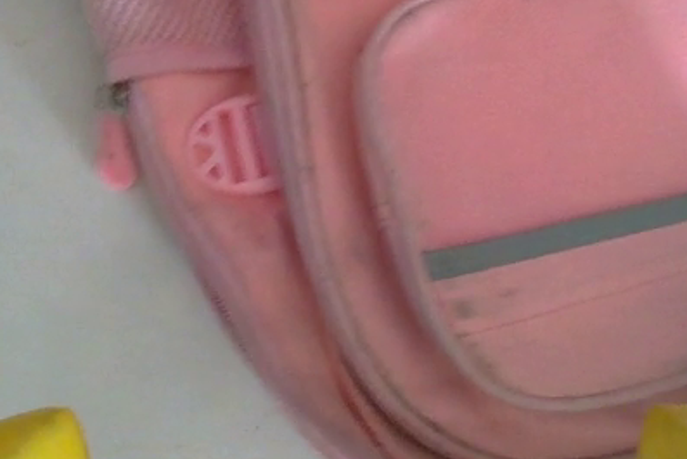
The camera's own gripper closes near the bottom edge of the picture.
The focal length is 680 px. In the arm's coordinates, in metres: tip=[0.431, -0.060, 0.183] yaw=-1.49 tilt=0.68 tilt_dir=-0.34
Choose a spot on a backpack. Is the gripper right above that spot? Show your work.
Backpack: at (497, 103)
Where the gripper would land: (224, 345)
Gap right in the picture ~ 0.079 m
Gap up in the picture ~ 0.079 m
Picture right, in the arm's axes = (cos(yaw), sin(yaw)) = (cos(-1.49), sin(-1.49)) = (0.081, -0.997)
Picture up, in the arm's axes = (-sin(yaw), cos(yaw)) = (0.997, 0.081)
Move = gap right * picture right + gap up * picture up = 0.079 * (0.081, -0.997) + 0.079 * (0.997, 0.081) = (0.085, -0.072) m
Goal = tip + move = (0.431, -0.060) + (0.085, -0.072) = (0.516, -0.132) m
Distance to move = sqrt(0.085**2 + (-0.072)**2) = 0.111 m
Lined up (within 0.02 m)? 0.111 >= 0.02, so no
